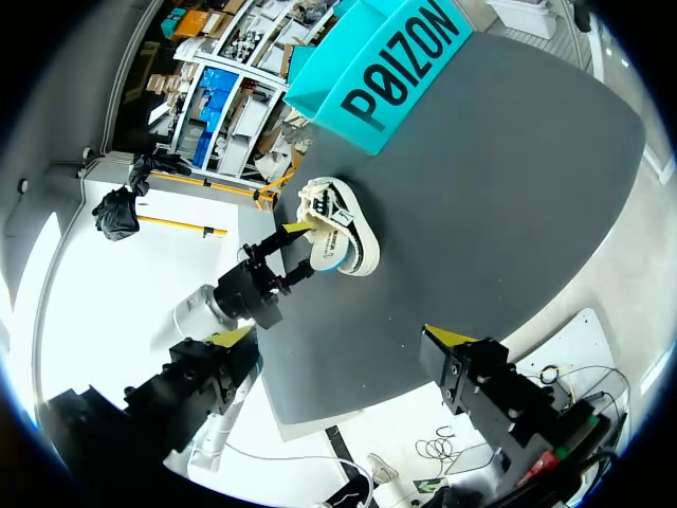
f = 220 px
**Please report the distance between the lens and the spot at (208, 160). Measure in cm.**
199.1 cm

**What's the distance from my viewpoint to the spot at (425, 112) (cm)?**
32.8 cm

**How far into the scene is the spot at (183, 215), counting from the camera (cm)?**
179.9 cm

